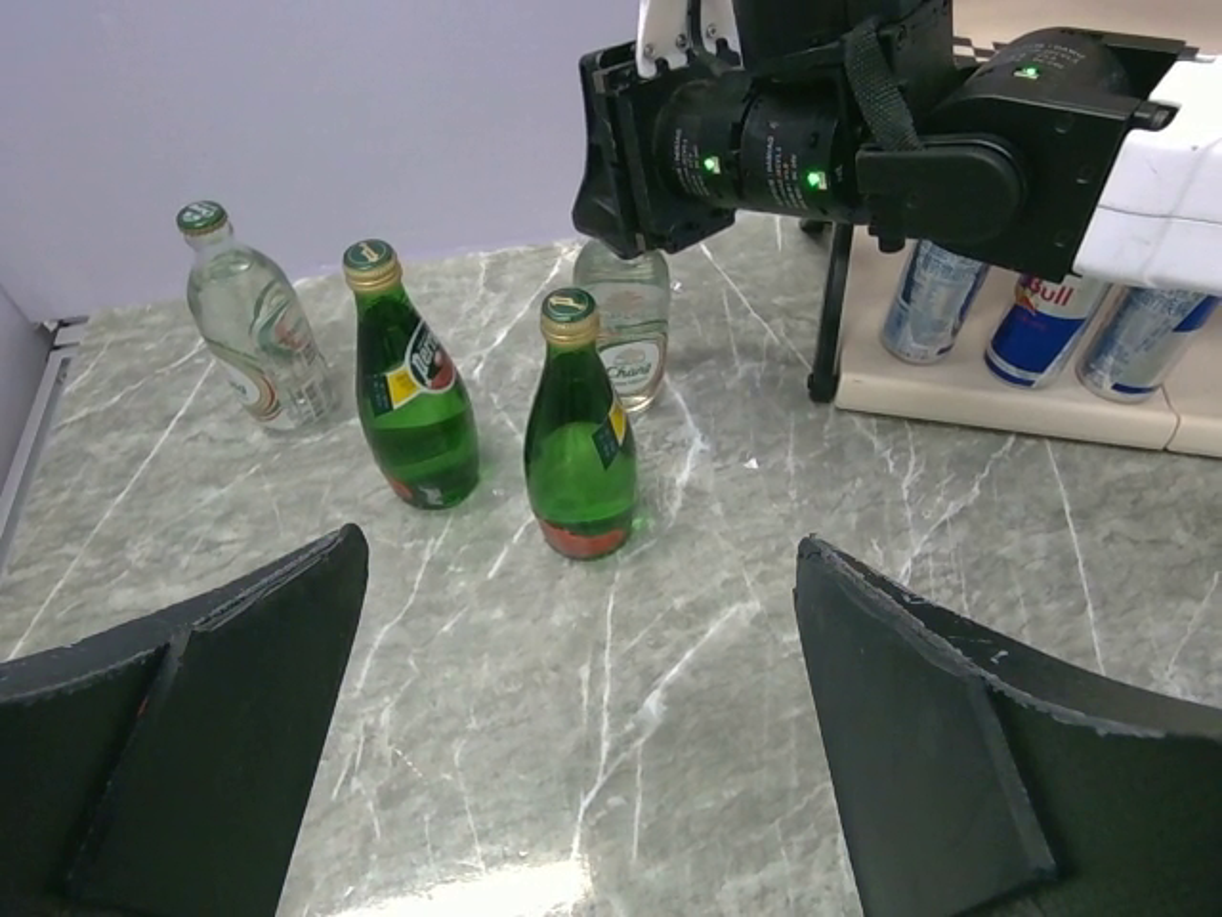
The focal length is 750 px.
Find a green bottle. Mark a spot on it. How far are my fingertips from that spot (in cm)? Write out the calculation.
Where the fingertips would meet: pixel (578, 552), depth: about 14.9 cm
Green bottle: pixel (579, 434), depth: about 39.3 cm
Ahead = object depth - fingertip depth = 39.3 - 14.9 = 24.4 cm
Right of the fingertips: about -0.9 cm
Down from the fingertips: about -3.3 cm
Distance = sqrt(ahead^2 + right^2 + down^2) = sqrt(24.4^2 + (-0.9)^2 + (-3.3)^2) = 24.6 cm
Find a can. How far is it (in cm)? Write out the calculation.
Position in the image: (940, 281)
Edges: (895, 293), (963, 319)
Size in pixels = sqrt((963 - 895)^2 + (319 - 293)^2) = 73 px
Physical size: about 4.9 cm
Depth = focal length * physical size / size in pixels = 750 * 4.9 / 73 = 50.3 cm
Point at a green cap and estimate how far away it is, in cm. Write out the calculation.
Position in the image: (201, 218)
Edges: (178, 228), (223, 206)
Size in pixels = sqrt((223 - 178)^2 + (228 - 206)^2) = 50 px
Physical size: about 2.8 cm
Depth = focal length * physical size / size in pixels = 750 * 2.8 / 50 = 42.0 cm
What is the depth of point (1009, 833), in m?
0.070
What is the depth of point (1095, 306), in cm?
47.8
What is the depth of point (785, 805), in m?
0.387
